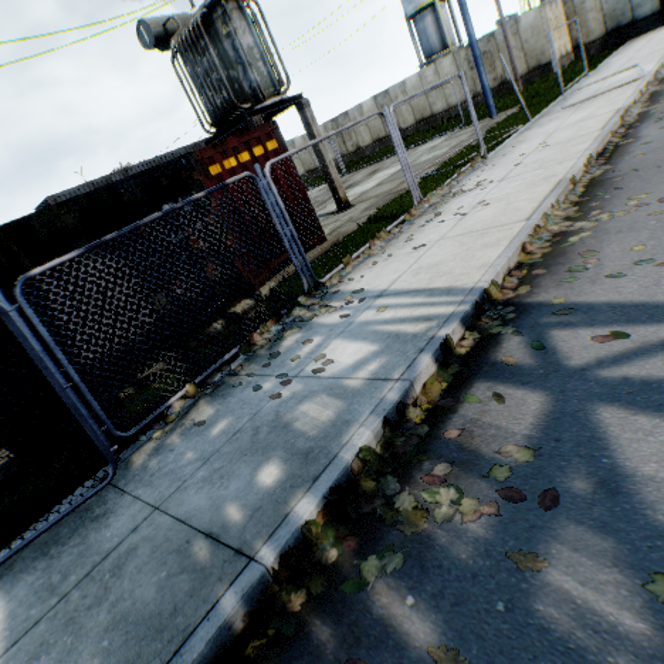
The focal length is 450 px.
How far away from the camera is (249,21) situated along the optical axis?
474 inches

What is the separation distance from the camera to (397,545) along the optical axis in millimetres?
2772

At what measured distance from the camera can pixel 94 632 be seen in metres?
2.78

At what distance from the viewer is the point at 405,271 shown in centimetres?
665

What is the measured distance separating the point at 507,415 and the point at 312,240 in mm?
8184

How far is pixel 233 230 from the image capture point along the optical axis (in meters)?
9.20

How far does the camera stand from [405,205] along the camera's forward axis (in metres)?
11.1

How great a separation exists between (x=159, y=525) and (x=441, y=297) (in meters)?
3.70

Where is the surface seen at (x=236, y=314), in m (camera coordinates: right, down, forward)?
(-1.91, -0.35, 8.77)

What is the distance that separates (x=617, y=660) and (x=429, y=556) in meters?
0.93

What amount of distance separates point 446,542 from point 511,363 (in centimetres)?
182

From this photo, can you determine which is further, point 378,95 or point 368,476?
point 378,95

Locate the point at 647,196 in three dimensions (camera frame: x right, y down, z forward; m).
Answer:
(3.91, -1.70, 6.03)

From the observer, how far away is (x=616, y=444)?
2838 mm

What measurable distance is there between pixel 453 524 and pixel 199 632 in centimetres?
157

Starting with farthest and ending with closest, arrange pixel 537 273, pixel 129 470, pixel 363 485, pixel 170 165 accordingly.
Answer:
pixel 170 165 > pixel 537 273 > pixel 129 470 > pixel 363 485

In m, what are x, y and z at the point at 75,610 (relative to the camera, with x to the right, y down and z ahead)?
(-1.78, 1.93, 3.02)

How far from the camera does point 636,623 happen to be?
200 cm

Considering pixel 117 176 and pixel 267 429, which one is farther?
pixel 117 176

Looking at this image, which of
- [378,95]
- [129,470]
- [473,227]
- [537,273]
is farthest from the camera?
[378,95]

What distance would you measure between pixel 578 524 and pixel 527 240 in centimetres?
434

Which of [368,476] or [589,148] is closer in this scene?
[368,476]

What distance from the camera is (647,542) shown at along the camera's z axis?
2.27 metres
